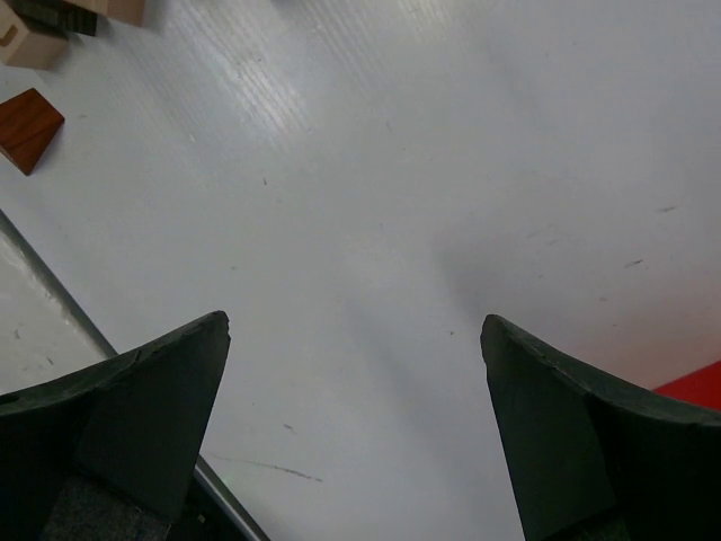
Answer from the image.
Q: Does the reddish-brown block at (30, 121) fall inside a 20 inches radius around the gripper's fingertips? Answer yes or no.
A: Yes.
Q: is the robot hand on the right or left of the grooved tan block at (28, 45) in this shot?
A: right
